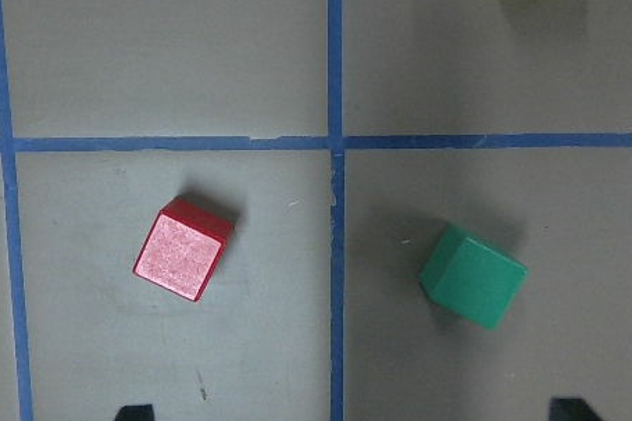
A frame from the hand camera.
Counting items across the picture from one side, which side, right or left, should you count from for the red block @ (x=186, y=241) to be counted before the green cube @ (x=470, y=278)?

left

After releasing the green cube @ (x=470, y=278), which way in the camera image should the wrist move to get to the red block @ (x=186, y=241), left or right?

left

